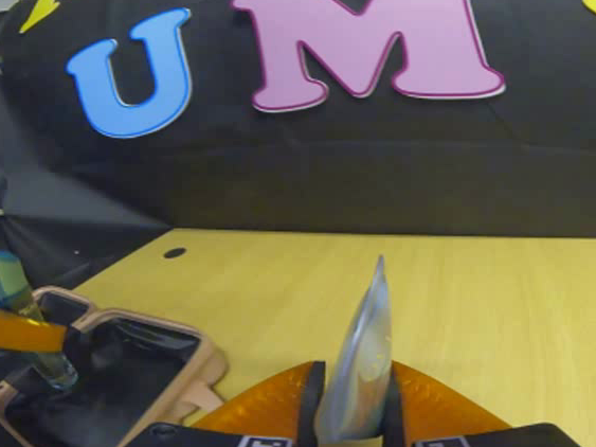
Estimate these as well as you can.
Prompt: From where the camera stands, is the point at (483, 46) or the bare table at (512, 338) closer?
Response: bare table at (512, 338)

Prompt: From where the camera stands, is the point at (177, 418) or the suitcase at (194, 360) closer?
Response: point at (177, 418)

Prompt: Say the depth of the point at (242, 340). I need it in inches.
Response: 15.3

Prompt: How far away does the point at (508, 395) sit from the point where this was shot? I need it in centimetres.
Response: 21.2

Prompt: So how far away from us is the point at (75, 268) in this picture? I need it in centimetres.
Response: 72.8

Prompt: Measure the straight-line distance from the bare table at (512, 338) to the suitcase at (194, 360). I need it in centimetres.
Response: 35.6

